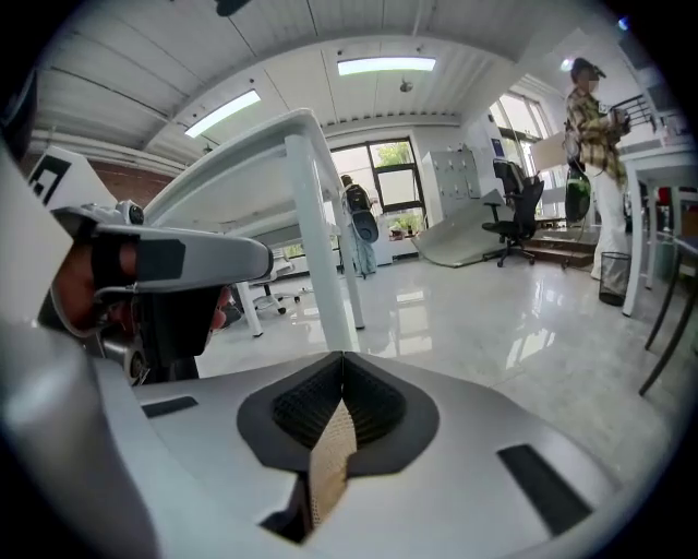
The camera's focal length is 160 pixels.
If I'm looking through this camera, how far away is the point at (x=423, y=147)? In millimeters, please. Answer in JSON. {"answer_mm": 2662}
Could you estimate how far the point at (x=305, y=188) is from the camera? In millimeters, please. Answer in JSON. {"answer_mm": 308}
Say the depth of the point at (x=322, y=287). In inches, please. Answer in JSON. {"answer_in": 13.5}
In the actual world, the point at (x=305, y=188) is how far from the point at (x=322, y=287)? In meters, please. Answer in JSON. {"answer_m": 0.207}
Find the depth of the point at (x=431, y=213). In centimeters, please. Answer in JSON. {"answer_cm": 286.9}
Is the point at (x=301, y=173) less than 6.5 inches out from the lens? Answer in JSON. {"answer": false}
